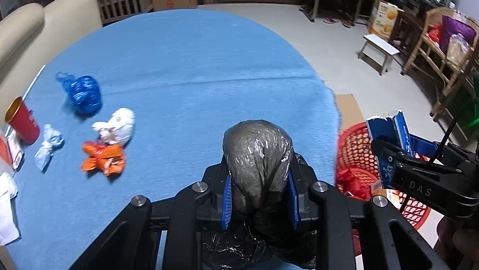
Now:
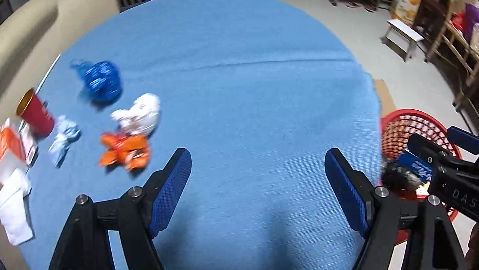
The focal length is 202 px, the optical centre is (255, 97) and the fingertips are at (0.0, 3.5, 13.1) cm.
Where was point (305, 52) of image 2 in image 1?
[271, 70]
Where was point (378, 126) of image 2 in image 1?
[336, 138]
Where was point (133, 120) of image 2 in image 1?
[111, 131]
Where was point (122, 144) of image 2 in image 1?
[101, 152]
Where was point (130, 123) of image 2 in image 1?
[109, 134]
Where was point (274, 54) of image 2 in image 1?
[242, 72]
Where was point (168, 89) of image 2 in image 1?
[144, 104]
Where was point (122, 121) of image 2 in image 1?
[101, 132]
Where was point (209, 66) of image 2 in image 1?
[182, 83]
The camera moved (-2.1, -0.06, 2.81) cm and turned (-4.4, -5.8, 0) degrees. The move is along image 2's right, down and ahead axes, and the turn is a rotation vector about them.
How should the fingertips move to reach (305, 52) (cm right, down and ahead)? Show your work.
Same point in image 1: (271, 70)
Lens distortion: too large to triangulate
Depth: about 34.6 cm
Right of the camera: about 8.9 cm
Down from the camera: about -8.0 cm
From the fingertips = (right, down, depth) - fingertips = (8.9, -8.0, 34.6) - (0.0, 3.5, 13.1) = (8.9, -11.5, 21.5) cm
Between the fingers? no
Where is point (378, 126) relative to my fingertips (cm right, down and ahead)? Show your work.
Same point in image 1: (336, 138)
Lens distortion: too large to triangulate
Depth: about 24.4 cm
Right of the camera: about 17.2 cm
Down from the camera: about 4.2 cm
From the fingertips = (right, down, depth) - fingertips = (17.2, 4.2, 24.4) - (0.0, 3.5, 13.1) = (17.2, 0.7, 11.3) cm
Between the fingers? no
